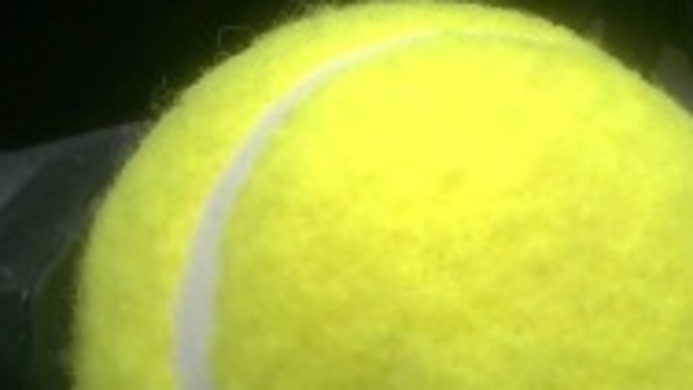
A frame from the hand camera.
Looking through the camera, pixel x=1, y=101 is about 1108 mm away.
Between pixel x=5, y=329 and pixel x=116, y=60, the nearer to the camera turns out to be pixel x=5, y=329.
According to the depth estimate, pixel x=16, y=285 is 68 mm from the camera.
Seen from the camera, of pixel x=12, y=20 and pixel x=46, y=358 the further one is pixel x=12, y=20.
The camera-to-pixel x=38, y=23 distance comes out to 1037 mm.
